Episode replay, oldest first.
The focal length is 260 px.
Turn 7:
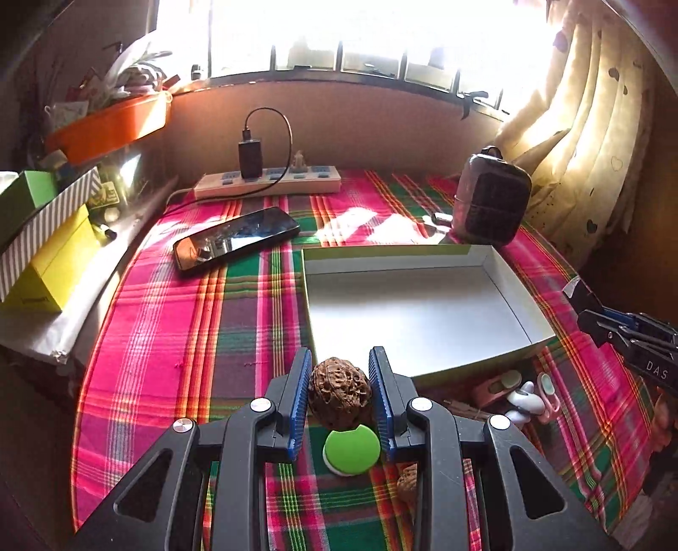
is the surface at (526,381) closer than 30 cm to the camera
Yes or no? Yes
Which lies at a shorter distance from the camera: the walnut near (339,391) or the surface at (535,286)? The walnut near (339,391)
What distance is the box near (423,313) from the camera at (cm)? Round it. 25 cm
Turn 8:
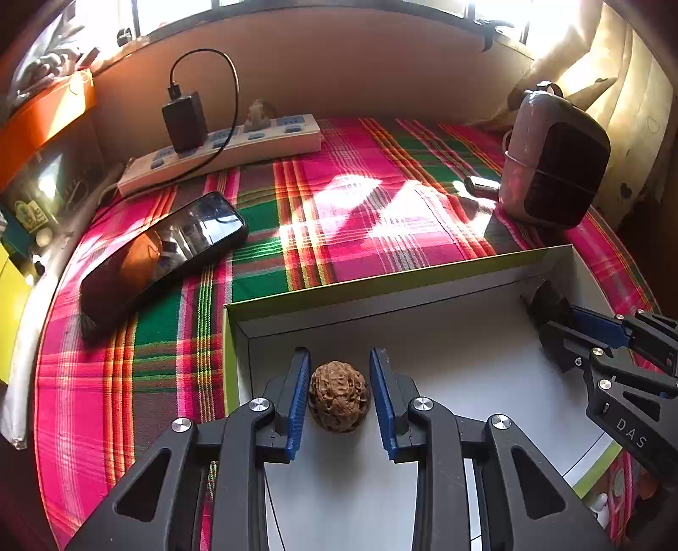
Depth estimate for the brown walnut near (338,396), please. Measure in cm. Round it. 9 cm
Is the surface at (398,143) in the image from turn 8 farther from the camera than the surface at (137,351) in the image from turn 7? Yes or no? Yes
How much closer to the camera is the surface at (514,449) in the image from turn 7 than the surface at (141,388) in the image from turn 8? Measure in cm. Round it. 7 cm
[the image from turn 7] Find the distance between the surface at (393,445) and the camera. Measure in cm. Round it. 6 cm
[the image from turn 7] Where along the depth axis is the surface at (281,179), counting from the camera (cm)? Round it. 40 cm
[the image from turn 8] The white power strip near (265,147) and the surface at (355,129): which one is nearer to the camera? The white power strip near (265,147)
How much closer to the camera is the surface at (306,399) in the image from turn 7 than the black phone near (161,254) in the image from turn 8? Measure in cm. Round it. 6 cm
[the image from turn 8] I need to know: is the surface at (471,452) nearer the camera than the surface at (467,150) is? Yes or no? Yes
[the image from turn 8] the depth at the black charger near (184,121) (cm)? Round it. 21 cm
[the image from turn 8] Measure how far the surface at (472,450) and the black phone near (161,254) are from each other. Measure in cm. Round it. 21 cm
